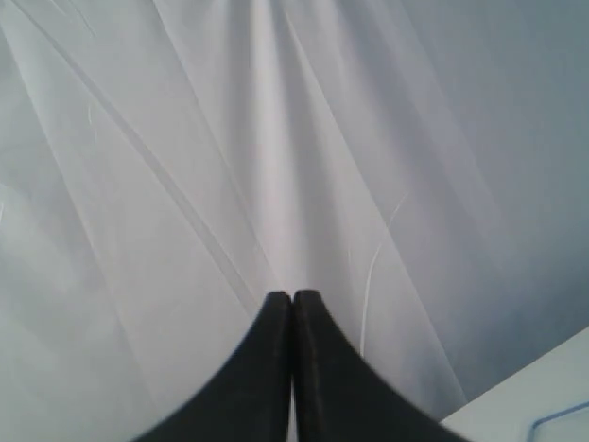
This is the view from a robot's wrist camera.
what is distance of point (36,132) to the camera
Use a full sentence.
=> The camera is separated from point (36,132) by 0.775 m.
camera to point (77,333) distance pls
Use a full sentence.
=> Seen from the camera, point (77,333) lies at a depth of 0.760 m.
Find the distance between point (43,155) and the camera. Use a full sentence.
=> The depth of point (43,155) is 0.773 m.
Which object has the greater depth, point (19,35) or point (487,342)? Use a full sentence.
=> Checking point (19,35) against point (487,342), the farther from the camera turns out to be point (487,342).
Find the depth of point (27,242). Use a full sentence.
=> The distance from the camera to point (27,242) is 0.753 m.
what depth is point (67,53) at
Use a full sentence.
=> The depth of point (67,53) is 0.801 m.
